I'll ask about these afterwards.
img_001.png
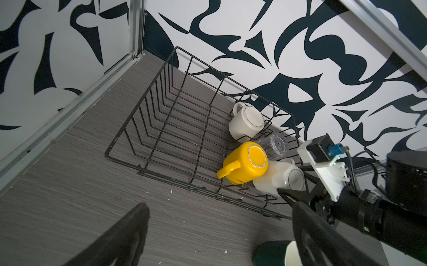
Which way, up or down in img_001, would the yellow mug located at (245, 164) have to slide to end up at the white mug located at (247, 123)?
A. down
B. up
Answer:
B
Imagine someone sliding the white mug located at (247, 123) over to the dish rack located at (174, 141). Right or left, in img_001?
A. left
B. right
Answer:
A
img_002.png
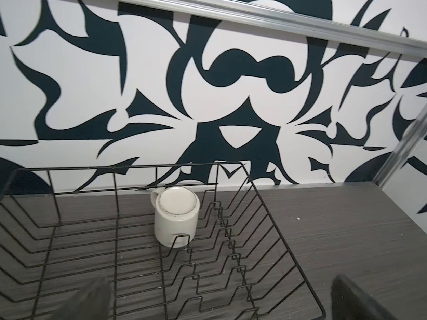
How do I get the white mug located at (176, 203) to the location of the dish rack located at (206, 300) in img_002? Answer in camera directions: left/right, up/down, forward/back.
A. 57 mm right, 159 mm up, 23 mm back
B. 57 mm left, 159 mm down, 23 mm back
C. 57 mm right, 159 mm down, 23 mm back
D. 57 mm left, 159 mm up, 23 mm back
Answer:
C
